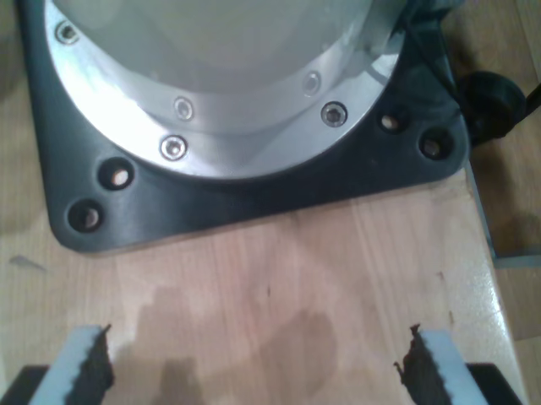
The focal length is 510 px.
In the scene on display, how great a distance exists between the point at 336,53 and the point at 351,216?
57mm

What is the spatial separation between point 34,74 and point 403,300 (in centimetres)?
14.9

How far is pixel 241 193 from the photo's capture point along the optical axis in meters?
0.17

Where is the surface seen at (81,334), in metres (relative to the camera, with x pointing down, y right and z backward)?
(0.033, -0.048, -0.132)

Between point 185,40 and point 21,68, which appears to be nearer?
point 185,40

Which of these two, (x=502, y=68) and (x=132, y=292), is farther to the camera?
(x=502, y=68)

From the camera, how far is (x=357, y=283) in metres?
0.18

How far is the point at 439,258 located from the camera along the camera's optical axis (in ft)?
0.58

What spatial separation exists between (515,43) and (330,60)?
0.92 metres

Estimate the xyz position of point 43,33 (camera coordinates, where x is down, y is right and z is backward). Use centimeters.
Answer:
(-6.1, -8.0, -18.2)

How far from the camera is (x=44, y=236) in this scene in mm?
178

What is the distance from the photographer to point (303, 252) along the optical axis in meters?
0.18

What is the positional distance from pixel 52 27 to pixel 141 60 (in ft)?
0.23

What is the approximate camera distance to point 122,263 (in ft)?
0.58

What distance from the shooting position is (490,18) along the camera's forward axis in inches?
36.78

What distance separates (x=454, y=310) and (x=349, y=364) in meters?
0.04

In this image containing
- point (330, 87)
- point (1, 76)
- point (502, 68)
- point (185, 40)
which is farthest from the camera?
point (502, 68)

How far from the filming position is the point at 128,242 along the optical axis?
17.3 centimetres

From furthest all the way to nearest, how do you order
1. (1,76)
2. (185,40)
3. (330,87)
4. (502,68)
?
(502,68) → (1,76) → (330,87) → (185,40)

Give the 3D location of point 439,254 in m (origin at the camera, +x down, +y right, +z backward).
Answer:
(0.016, 0.057, -0.177)

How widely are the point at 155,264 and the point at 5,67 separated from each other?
9.0 centimetres

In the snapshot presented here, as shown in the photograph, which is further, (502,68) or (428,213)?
(502,68)

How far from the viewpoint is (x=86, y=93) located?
0.17 metres
